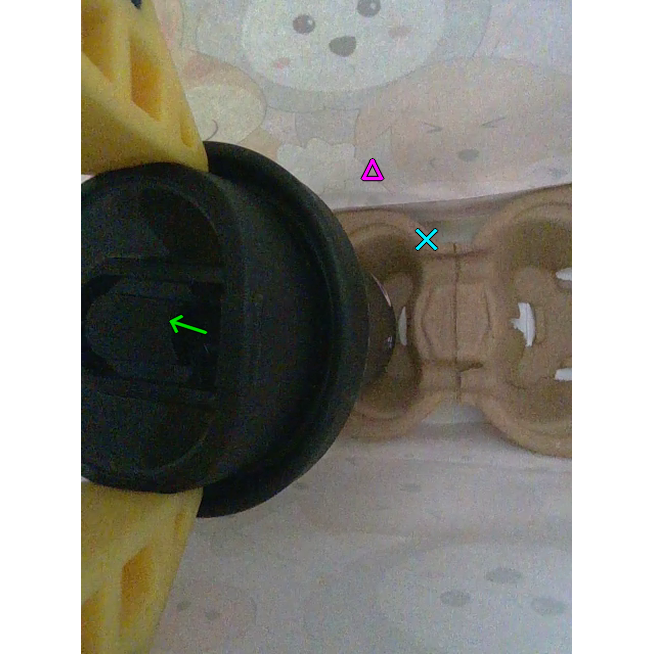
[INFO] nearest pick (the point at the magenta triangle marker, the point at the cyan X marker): the point at the magenta triangle marker
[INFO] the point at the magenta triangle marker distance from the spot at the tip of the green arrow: 0.11 m
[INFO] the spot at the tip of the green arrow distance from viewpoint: 0.08 m
